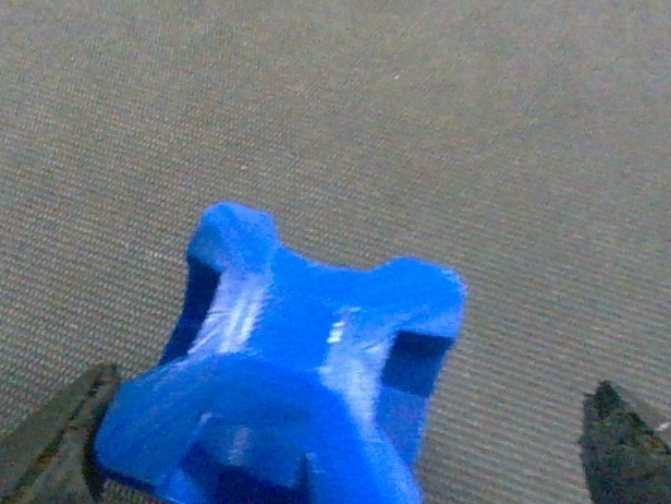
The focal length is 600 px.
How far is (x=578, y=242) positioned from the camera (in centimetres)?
18.7

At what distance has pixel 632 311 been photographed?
17.7 cm

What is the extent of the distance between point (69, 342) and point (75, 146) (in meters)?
0.068

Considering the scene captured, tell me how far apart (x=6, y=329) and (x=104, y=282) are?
2.9cm

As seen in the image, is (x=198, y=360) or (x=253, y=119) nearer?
(x=198, y=360)

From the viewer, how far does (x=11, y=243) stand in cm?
17.3

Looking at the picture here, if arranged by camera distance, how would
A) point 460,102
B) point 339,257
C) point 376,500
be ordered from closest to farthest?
point 376,500
point 339,257
point 460,102

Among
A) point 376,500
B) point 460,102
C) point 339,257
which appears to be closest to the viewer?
point 376,500

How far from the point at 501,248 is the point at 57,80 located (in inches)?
6.34

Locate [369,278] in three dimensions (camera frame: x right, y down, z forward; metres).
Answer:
(0.004, 0.003, 0.081)

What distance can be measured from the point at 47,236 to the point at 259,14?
0.378 ft

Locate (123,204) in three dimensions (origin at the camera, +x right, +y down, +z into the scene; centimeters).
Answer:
(-6.6, -1.5, 18.2)

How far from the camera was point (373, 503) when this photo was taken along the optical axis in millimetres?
76

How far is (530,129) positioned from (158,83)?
0.130 m

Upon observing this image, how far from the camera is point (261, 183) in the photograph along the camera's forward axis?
0.188m

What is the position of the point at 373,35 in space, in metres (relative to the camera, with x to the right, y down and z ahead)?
(0.014, -0.082, 0.224)

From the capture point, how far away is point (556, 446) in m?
0.157

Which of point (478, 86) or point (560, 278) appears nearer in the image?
point (560, 278)

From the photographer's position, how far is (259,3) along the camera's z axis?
0.227 metres

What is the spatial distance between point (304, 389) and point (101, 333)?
10.7 centimetres

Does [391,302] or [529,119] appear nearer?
[391,302]

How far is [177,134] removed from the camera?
196 millimetres

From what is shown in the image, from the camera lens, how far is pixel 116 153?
7.51 inches
